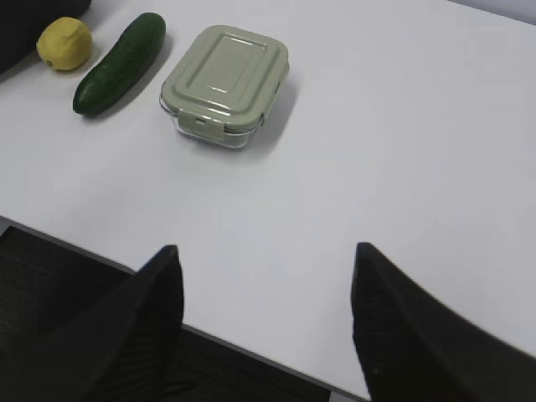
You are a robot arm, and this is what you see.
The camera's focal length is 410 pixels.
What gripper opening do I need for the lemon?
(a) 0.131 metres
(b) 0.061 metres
b
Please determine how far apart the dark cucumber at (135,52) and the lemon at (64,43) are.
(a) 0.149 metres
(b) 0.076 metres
b
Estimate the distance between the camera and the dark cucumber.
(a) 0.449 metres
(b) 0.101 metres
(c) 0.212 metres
a
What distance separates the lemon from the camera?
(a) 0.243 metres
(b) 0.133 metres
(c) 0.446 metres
c
